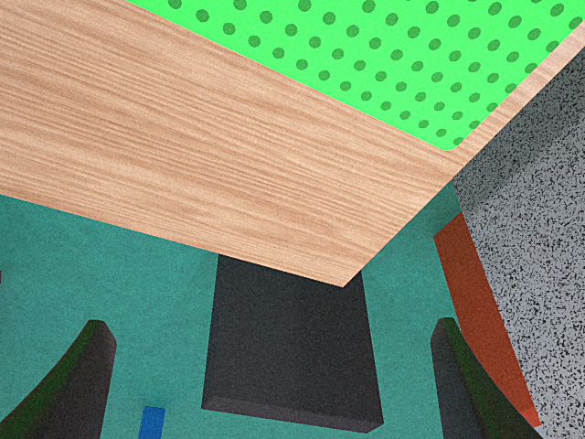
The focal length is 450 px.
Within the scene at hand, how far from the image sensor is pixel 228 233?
41.1cm

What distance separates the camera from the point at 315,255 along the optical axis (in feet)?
1.44

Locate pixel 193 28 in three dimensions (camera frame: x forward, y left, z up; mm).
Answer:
(270, 59, 113)

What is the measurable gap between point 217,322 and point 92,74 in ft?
4.12

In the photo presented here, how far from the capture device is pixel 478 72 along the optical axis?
29.5cm

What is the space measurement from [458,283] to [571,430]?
1.19 meters

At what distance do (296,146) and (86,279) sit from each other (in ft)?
6.32

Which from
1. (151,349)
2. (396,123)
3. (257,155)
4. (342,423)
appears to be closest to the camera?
(396,123)

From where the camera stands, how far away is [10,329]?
91.16 inches

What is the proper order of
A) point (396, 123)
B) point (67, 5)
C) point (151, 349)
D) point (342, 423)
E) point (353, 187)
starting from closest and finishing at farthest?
point (67, 5)
point (396, 123)
point (353, 187)
point (342, 423)
point (151, 349)

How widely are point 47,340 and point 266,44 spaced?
2598 mm

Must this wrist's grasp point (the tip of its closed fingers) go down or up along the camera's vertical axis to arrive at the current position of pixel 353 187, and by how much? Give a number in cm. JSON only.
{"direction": "up", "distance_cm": 5.9}

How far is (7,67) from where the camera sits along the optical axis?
0.29 m

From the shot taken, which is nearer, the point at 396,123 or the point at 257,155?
the point at 396,123

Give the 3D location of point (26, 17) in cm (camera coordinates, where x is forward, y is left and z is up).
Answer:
(26.5, 15.5, 11.8)

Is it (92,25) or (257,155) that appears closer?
(92,25)

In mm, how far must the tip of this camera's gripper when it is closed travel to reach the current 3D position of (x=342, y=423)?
1485

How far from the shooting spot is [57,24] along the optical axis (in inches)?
10.56

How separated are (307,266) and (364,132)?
0.17 meters

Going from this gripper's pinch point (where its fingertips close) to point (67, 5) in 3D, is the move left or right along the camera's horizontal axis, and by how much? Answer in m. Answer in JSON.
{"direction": "left", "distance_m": 0.123}

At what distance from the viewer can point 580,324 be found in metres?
0.49

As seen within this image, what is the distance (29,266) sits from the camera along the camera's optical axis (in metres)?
1.93

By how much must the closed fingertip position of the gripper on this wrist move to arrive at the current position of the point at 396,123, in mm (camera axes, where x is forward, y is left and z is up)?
(192, -80, 101)

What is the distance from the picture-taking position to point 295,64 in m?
0.29

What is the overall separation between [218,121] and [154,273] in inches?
69.79

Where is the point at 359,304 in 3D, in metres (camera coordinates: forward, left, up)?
(1.770, -0.262, -0.330)
